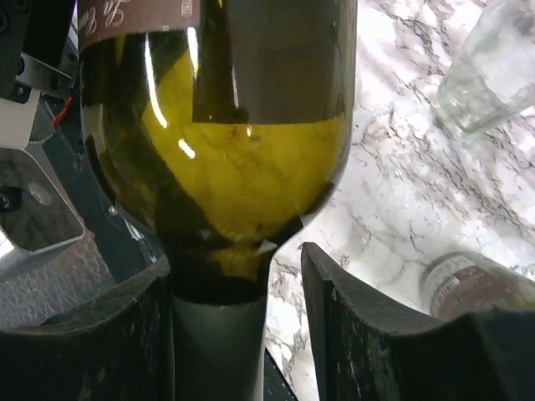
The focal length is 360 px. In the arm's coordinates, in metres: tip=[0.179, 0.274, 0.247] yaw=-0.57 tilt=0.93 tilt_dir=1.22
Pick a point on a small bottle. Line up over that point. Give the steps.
Small bottle: at (468, 284)
Spot straight below the gripper: (322, 225)
Gap right in the image ≈ 0.108 m
Gap up in the image ≈ -0.033 m
Image right, in the arm's axes = (cos(yaw), sin(yaw)) = (cos(-0.57), sin(-0.57)) = (0.842, -0.540)
Image up, in the arm's axes = (-sin(yaw), cos(yaw)) = (0.540, 0.842)
Move = gap right · image right + gap up · image up = 0.108 · (0.842, -0.540) + (-0.033) · (0.540, 0.842) = (0.073, -0.086) m
Target = tip + move = (0.179, 0.274) + (0.073, -0.086) = (0.252, 0.188) m
Length of the move = √(0.073² + (-0.086)²) = 0.113 m
Lined up to begin with (within 0.02 m)? 0.113 ≥ 0.02, so no
